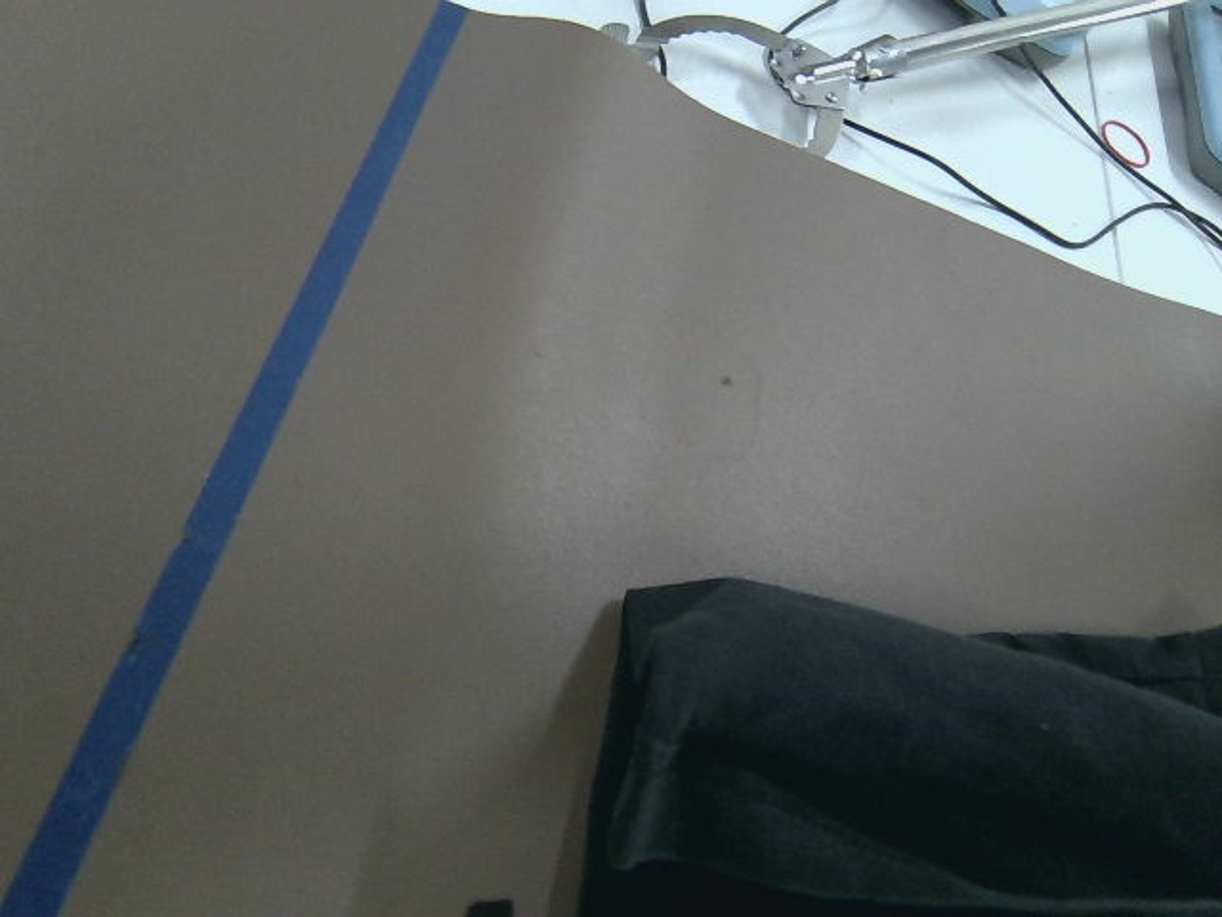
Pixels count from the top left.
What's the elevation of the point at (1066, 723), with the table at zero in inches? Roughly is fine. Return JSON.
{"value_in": 1}

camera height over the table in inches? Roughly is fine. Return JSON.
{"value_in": 8}

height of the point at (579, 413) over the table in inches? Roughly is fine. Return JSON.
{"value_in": 0}

